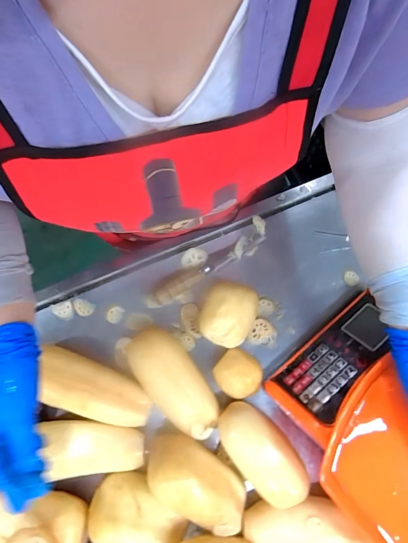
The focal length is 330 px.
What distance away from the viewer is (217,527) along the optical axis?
406mm

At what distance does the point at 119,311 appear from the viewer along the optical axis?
20.34 inches

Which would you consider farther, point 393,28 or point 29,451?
point 29,451

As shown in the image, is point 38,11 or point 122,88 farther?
point 122,88

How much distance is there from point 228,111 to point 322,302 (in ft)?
1.323

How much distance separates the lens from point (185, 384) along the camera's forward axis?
441 millimetres

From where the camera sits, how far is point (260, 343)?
510 millimetres

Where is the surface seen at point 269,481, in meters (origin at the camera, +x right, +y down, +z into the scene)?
(0.081, 0.260, 0.408)

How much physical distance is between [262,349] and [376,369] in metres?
0.168

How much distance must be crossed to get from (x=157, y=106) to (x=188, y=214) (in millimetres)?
94

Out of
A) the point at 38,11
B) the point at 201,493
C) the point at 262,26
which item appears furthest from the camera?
the point at 201,493

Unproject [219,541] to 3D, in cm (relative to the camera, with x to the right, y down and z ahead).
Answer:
(1.8, 32.5, 39.7)

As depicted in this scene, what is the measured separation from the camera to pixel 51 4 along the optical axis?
6.61 inches

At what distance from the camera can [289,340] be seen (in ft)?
1.699

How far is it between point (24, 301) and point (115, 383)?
17.3cm

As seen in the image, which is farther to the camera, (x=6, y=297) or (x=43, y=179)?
(x=6, y=297)

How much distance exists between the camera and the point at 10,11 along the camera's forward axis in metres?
0.162

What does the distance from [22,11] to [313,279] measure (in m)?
0.503

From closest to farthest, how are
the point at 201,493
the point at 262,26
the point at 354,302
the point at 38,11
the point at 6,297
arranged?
the point at 38,11 → the point at 262,26 → the point at 6,297 → the point at 201,493 → the point at 354,302

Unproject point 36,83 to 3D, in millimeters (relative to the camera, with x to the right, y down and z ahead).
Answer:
(-96, -108, 188)

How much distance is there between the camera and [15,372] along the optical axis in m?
0.340

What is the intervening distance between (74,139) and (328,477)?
16.36 inches

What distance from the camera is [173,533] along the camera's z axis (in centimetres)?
41.6
